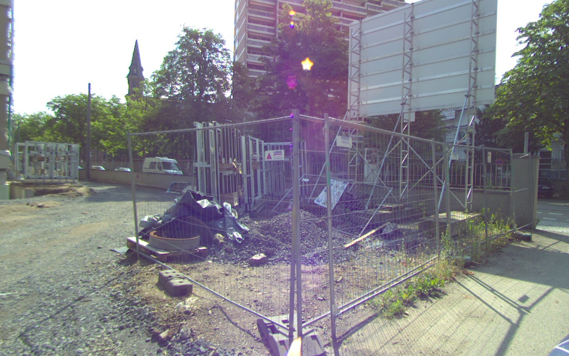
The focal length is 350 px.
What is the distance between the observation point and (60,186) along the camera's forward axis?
1991 cm

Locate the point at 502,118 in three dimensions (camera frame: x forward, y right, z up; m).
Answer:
(29.97, 19.09, 5.00)

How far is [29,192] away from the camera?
18.2 m

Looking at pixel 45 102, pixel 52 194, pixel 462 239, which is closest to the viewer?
pixel 462 239

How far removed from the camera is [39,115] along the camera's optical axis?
241 ft

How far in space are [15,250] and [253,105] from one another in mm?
15176

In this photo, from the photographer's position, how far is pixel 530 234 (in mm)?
8324

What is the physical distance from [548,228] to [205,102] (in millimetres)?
25327

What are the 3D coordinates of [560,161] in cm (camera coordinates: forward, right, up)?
(3399, 2741, 158)

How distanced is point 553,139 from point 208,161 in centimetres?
3980

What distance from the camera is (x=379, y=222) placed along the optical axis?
9.31 metres

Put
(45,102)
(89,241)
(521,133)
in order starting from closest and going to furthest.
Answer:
(89,241) < (521,133) < (45,102)

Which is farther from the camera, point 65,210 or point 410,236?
point 65,210

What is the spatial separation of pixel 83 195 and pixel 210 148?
12.8 metres

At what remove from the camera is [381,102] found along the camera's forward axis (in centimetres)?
1211

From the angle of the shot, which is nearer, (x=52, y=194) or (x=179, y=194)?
(x=179, y=194)

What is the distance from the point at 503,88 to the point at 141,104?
109ft

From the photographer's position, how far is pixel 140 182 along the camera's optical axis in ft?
88.1

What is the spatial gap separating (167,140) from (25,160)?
2416cm

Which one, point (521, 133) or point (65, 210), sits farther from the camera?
point (521, 133)

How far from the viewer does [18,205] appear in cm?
1312

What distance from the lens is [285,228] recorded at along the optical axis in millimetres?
6812

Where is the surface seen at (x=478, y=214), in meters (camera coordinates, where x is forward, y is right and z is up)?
(9.14, 5.15, -0.94)
